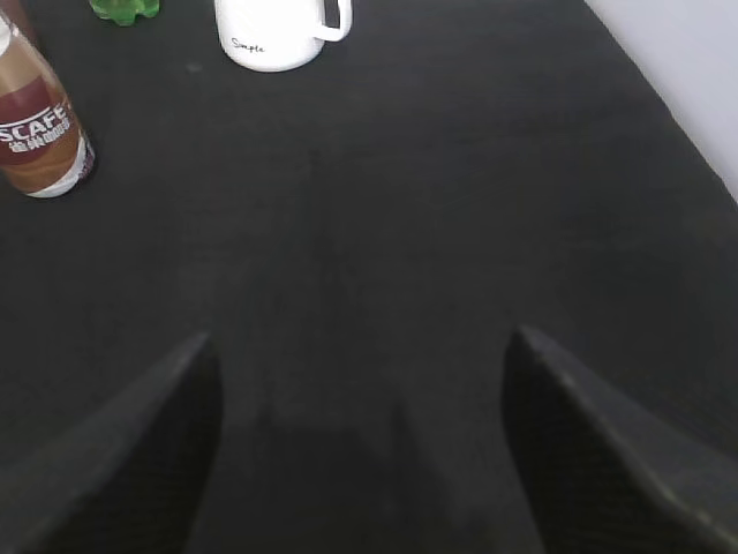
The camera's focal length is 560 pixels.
Find the white mug and give the pixel.
[277, 29]
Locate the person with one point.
I don't see any person in this image.
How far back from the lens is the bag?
I can't see the bag here.
